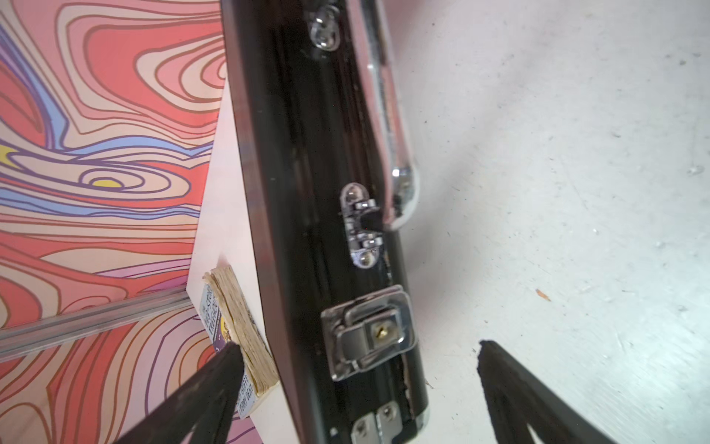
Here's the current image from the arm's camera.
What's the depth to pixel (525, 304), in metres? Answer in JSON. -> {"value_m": 0.174}
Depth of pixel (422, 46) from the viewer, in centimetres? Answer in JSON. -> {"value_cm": 20.4}
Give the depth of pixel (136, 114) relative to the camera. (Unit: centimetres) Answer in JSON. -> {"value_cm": 38.5}
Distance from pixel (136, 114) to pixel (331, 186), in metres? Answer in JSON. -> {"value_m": 0.462}
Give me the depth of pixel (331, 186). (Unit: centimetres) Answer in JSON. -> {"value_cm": 9.6}
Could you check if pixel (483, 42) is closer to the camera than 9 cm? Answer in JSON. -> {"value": false}
